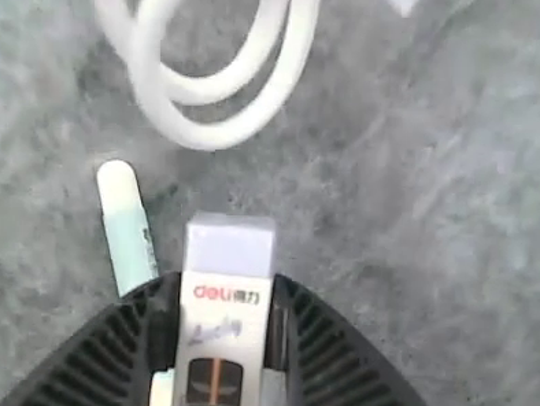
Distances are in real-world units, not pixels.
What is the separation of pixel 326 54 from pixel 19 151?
97 millimetres

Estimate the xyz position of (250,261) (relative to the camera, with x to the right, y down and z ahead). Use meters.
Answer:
(-0.004, 0.012, 0.123)

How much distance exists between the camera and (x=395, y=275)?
183 millimetres

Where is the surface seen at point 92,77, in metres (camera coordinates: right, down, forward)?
(-0.054, -0.038, 0.185)

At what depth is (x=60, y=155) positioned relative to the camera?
183 mm

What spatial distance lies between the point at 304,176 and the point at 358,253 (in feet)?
0.09

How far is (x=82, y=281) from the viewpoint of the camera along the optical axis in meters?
0.18

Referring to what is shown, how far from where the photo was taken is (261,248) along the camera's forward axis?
0.403 feet

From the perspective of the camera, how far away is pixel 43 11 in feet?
0.61

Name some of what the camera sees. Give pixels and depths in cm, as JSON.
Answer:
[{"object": "white eraser", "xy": [217, 365], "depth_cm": 12.3}, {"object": "pale green pen", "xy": [128, 227], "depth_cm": 17.6}]

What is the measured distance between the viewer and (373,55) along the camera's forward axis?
19.0 centimetres

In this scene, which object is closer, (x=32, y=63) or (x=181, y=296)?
(x=181, y=296)

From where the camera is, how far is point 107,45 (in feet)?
0.61

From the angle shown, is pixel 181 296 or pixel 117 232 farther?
pixel 117 232

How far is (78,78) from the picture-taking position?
0.18 m

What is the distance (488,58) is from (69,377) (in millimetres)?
154

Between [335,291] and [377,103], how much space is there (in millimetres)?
58
